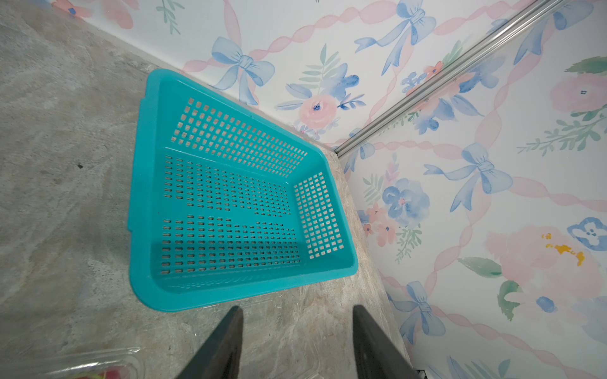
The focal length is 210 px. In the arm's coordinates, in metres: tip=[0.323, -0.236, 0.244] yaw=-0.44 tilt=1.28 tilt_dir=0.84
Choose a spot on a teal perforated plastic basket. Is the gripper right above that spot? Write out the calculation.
Teal perforated plastic basket: pixel (239, 229)
Spot straight below the gripper: (146, 352)
Gap right in the image ≈ 0.072 m
Gap up in the image ≈ 0.166 m
Image right, in the arm's axes = (cos(yaw), sin(yaw)) = (cos(-0.44), sin(-0.44)) = (0.905, -0.426)
Image up, in the arm's axes = (-sin(yaw), cos(yaw)) = (0.426, 0.905)
Move = gap right × image right + gap up × image up = 0.072 × (0.905, -0.426) + 0.166 × (0.426, 0.905) = (0.136, 0.120) m
Target = tip + move = (0.323, -0.236) + (0.136, 0.120) = (0.459, -0.116) m
Distance to move = √(0.136² + 0.120²) = 0.181 m
Lined up (within 0.02 m)? 0.181 ≥ 0.02, so no
